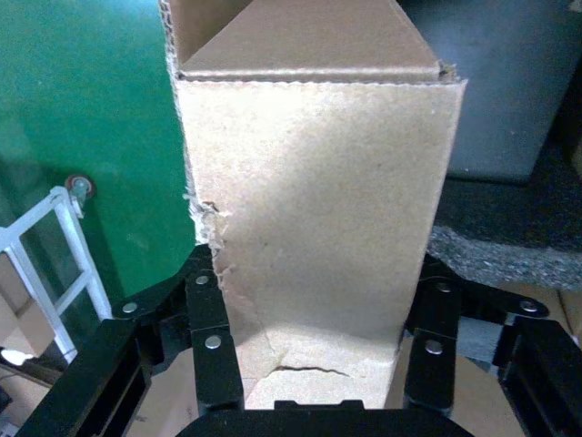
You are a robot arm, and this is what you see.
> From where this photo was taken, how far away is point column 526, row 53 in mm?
330
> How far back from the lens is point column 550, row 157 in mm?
420
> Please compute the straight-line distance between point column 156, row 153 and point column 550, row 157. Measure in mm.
1057
